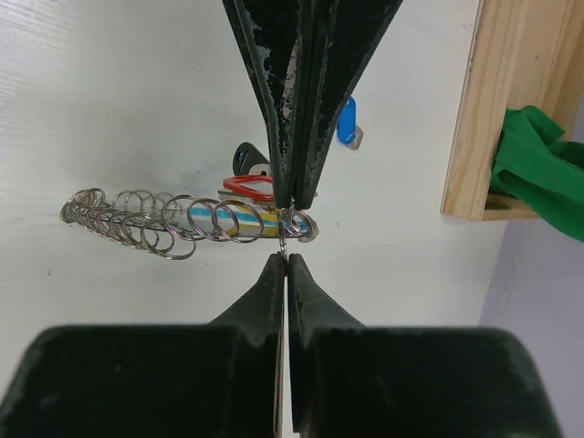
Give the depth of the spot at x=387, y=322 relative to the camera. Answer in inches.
19.0
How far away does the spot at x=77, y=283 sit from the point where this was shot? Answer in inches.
10.3
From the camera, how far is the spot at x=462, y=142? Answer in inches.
18.2
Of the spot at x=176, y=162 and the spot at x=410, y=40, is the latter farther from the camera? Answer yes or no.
yes
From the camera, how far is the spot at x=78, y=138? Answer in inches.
9.5
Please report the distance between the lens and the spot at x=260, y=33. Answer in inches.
3.0
